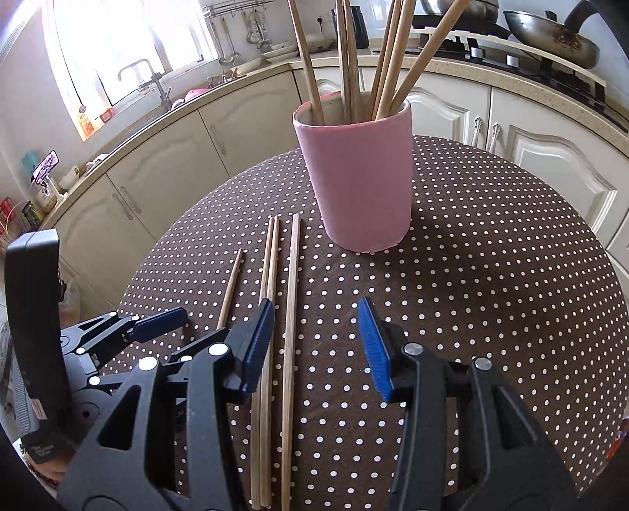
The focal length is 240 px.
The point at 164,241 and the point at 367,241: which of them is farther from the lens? In terms of distance to the camera, between the point at 164,241 and the point at 367,241 the larger belongs to the point at 164,241.
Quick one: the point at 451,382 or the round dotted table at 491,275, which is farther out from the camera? Of the round dotted table at 491,275 and the point at 451,382, the one with the larger depth is the round dotted table at 491,275.
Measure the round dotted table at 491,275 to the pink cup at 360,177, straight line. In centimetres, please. Between the round dotted table at 491,275 and the pink cup at 360,177, the distance is 12.9 centimetres.
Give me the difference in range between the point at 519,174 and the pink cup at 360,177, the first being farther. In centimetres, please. The point at 519,174 is farther from the camera than the pink cup at 360,177 by 6.6 centimetres.
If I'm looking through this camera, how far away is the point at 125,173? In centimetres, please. The z-distance from the camera to the point at 125,173 is 63.8 centimetres.
